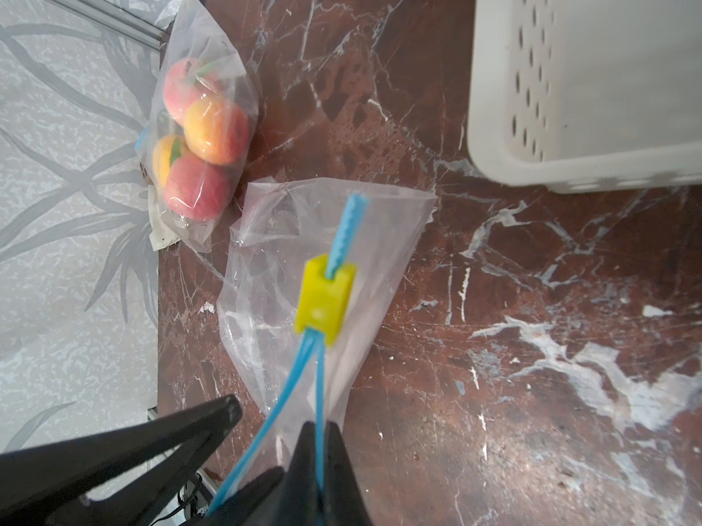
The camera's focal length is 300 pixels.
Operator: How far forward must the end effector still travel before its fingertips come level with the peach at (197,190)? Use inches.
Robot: Approx. 10.6 in.
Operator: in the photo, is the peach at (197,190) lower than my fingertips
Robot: No.
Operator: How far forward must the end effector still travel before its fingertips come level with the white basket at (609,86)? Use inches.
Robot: Approx. 3.9 in.
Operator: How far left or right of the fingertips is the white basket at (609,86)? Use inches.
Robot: 5.4 in right or so.
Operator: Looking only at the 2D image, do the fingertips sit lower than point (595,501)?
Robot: No.
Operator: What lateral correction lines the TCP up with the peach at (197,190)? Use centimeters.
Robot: I'd say 13.8 cm left.
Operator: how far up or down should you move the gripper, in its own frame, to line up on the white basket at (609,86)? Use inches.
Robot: It's 3.8 in up in the gripper's frame.
